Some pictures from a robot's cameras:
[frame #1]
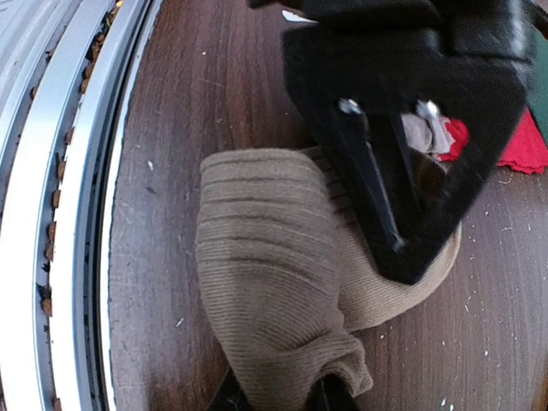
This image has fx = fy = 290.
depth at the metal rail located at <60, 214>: 9.6 cm.
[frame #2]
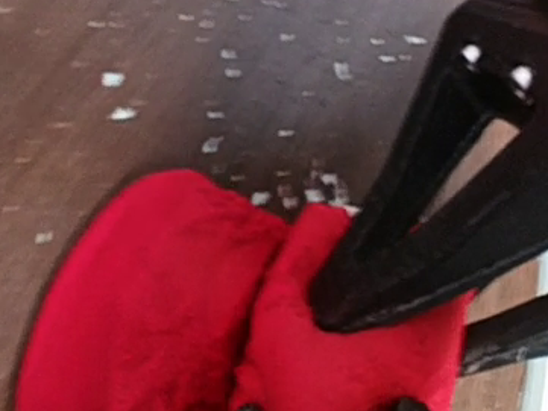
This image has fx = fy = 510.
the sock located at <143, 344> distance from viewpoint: 10.0 cm.
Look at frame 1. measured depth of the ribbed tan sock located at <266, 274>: 7.2 cm.
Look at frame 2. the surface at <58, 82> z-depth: 11.3 cm.
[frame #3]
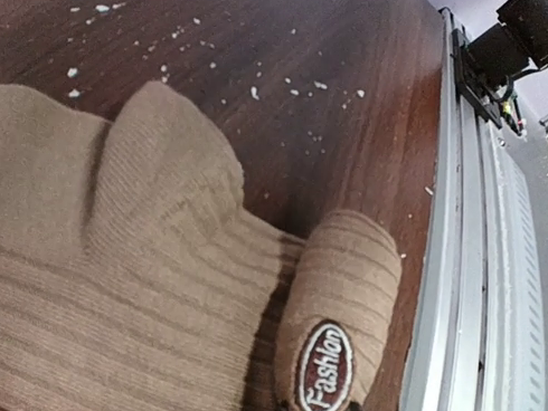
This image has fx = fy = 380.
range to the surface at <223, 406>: 8.4 cm.
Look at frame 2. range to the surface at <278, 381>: 9.2 cm.
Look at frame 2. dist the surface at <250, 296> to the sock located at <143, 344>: 2.5 cm.
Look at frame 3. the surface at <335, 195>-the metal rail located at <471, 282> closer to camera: The surface at <335, 195>.
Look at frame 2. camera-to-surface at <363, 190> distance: 15.0 cm.
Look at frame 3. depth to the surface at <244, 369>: 9.1 cm.
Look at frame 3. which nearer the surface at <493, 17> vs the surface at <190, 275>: The surface at <190, 275>.
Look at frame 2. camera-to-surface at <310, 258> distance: 10.8 cm.
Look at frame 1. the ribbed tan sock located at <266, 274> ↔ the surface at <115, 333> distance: 6.8 cm.
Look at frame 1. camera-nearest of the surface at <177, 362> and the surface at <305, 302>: The surface at <305, 302>.
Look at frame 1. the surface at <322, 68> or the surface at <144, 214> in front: The surface at <322, 68>.
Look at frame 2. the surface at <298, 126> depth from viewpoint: 14.5 cm.
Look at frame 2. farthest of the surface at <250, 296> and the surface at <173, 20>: The surface at <173, 20>.
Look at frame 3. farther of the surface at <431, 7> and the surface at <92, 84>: The surface at <431, 7>.
